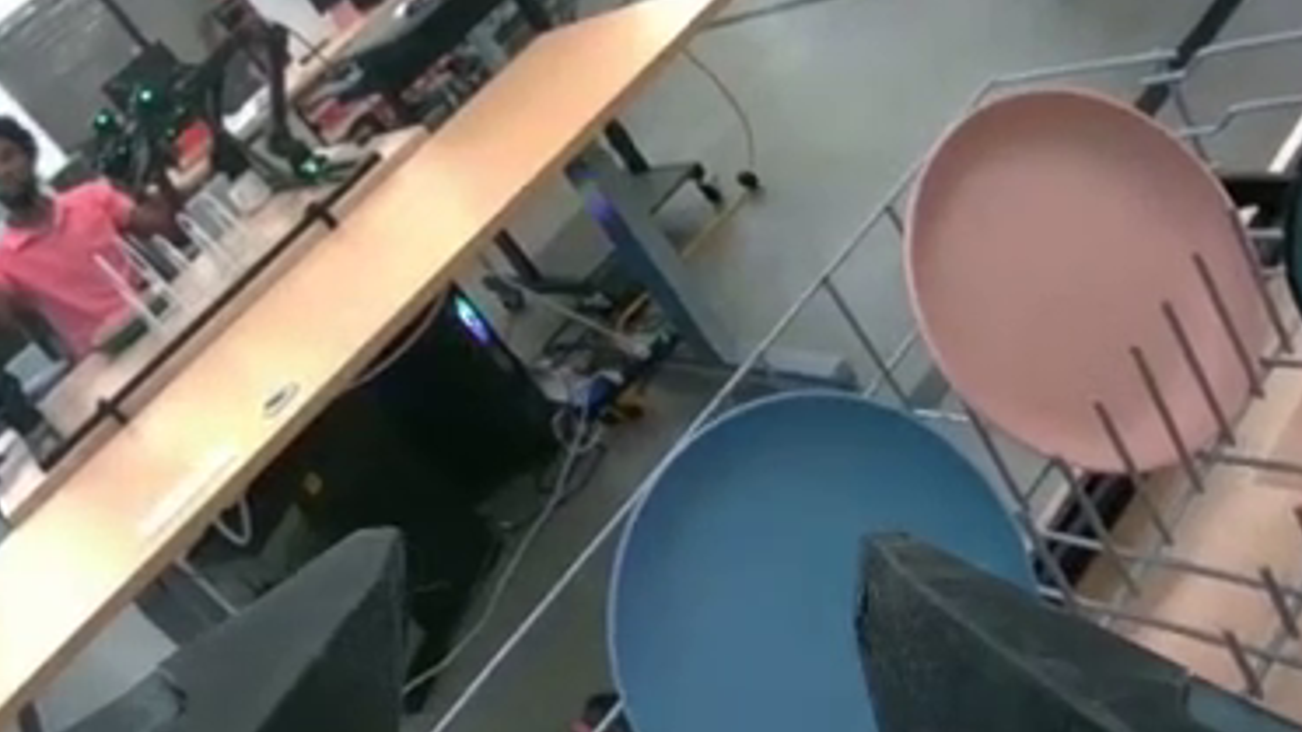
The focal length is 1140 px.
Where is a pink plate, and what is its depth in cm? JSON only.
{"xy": [1069, 208], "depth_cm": 57.4}
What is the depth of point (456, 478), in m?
2.670
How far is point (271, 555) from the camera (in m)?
2.154
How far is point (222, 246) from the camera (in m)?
2.777
